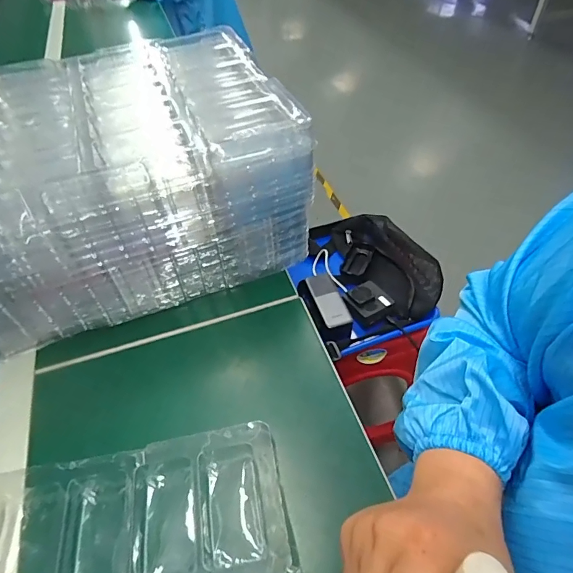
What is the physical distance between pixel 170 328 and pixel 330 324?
1.133 feet

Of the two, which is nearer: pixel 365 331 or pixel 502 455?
pixel 502 455

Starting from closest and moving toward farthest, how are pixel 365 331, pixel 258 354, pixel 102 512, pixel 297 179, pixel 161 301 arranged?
pixel 102 512, pixel 297 179, pixel 161 301, pixel 258 354, pixel 365 331

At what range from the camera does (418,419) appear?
30.7 cm

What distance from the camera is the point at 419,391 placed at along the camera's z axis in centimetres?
33.1

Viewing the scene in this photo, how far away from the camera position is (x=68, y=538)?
326mm

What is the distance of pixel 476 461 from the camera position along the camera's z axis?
0.882ft

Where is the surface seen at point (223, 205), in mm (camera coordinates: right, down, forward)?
(-61, -78, 389)

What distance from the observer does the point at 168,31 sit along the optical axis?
164.9 centimetres

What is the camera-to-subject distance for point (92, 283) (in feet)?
1.357

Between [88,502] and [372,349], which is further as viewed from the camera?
[372,349]

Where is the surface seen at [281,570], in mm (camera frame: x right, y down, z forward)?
(-4, 219, 311)

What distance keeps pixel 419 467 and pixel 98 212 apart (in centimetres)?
32.7

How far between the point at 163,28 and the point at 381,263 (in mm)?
1437

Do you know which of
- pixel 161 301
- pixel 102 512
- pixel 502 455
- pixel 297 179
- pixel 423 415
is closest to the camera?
pixel 502 455

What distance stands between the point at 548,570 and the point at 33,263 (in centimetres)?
44.0

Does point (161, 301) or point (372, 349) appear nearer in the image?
point (161, 301)

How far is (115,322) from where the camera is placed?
1.505 ft

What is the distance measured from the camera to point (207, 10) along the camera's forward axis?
1.680 m

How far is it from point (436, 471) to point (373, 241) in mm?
675

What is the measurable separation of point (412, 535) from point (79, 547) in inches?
10.73

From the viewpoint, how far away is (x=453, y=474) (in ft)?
0.851

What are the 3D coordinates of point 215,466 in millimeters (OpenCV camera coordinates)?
(-62, 159, 356)
